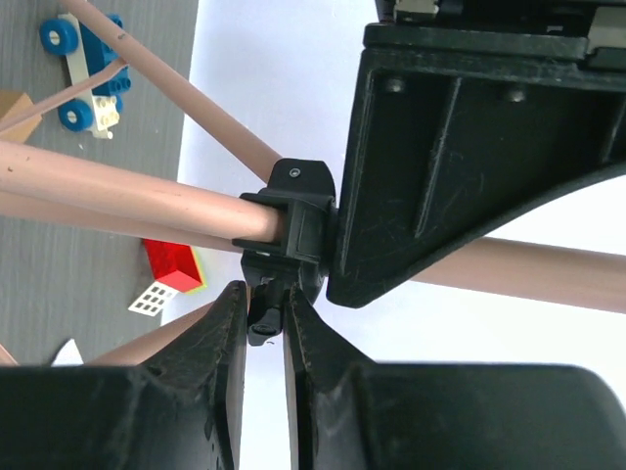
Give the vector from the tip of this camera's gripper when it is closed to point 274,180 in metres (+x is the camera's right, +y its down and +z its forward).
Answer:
(0.002, -0.041, 0.014)

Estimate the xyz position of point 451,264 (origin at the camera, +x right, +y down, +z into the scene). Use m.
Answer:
(0.045, 0.010, 0.144)

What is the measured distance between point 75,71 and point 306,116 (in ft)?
1.053

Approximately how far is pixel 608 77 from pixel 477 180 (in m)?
0.037

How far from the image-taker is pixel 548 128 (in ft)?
0.377

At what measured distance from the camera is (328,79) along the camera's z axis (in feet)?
1.951

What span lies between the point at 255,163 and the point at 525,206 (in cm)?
9.7

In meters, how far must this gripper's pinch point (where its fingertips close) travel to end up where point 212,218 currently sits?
0.039

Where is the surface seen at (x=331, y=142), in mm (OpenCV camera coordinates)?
(24, -129, 599)

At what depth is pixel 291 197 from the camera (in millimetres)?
140

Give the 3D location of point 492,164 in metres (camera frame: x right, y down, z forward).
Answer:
(0.049, -0.020, 0.122)

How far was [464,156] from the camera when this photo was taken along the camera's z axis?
0.402 ft

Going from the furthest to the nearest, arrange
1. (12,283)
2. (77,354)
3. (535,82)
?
(77,354), (12,283), (535,82)

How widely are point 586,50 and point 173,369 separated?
0.111 m

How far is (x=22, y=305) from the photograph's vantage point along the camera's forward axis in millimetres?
342

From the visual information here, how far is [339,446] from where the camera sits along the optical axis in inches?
1.80

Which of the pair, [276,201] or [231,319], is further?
[276,201]

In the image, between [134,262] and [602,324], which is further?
[602,324]

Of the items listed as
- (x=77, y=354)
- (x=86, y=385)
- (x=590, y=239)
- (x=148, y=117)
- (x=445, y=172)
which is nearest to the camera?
(x=86, y=385)

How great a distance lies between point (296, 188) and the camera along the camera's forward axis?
15.9 centimetres

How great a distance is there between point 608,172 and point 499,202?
25 mm

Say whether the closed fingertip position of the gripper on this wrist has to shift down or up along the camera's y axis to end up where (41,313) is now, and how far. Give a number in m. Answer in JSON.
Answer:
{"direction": "down", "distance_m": 0.053}

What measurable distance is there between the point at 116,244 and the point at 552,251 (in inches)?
17.49

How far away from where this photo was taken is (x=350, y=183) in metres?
0.129

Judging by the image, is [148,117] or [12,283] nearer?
[12,283]

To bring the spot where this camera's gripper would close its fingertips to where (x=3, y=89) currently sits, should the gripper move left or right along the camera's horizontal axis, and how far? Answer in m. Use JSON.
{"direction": "left", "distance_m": 0.215}

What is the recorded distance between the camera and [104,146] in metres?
0.424
